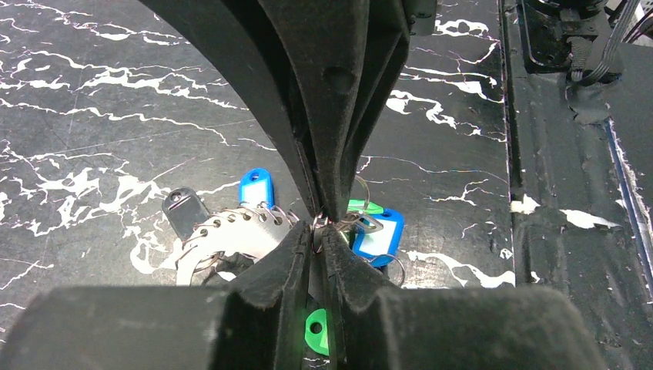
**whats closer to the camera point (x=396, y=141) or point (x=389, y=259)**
point (x=389, y=259)

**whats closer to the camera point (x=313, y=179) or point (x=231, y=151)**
point (x=313, y=179)

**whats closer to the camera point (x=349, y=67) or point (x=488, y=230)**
point (x=349, y=67)

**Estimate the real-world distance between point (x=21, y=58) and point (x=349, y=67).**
approx. 13.8 inches

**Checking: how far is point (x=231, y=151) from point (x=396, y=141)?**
approx. 4.5 inches

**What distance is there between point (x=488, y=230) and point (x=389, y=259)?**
approx. 2.9 inches

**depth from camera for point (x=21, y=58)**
approx. 11.3 inches

